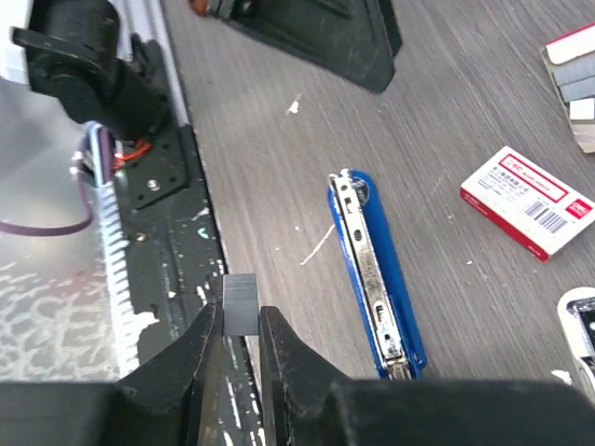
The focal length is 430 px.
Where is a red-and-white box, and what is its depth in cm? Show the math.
Location: (541, 212)
Opposite edges: (484, 165), (574, 237)
Size in pixels = √((574 - 484)² + (237 - 165)²) = 115 px
True size ≈ 6.7 cm
Depth = focal length × true size / size in pixels = 430 × 6.7 / 115 = 25.1 cm
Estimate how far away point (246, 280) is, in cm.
16.0
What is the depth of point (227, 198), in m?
0.383
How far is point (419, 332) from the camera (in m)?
0.282
